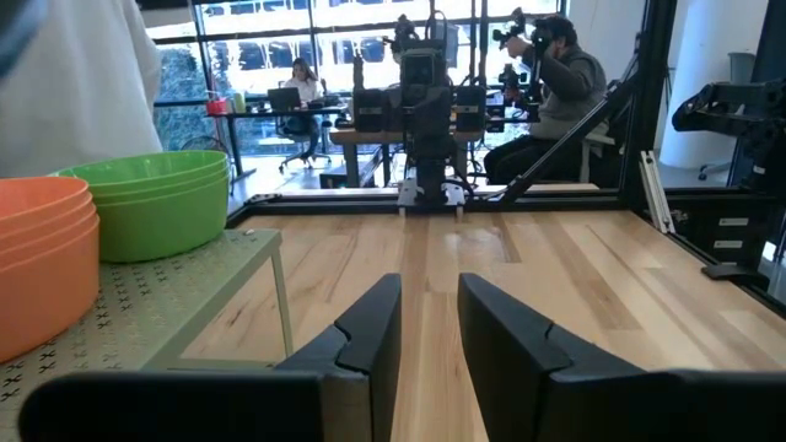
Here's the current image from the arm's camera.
Relative to where the hand is now, is the orange bowl near (50,283) left or right?
Answer:
left
Relative to where the hand is now, is the green mini bowl near (165,190) left or right?
Answer:
left
